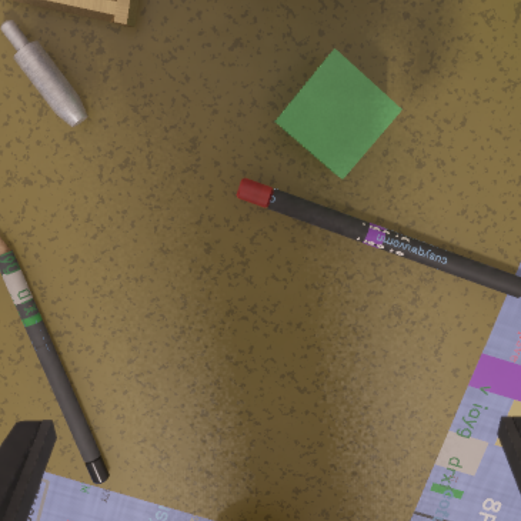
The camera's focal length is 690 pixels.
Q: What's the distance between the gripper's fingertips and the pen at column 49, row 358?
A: Roughly 5.8 in.
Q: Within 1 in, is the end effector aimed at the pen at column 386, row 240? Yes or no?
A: No.
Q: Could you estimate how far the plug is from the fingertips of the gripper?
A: Roughly 6.3 in.
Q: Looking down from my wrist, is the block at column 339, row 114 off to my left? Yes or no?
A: No.
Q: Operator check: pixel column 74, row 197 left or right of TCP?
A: Left.
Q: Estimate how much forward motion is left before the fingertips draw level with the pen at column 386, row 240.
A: Roughly 4.6 in.
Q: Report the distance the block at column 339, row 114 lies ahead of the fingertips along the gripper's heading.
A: Roughly 4.4 in.
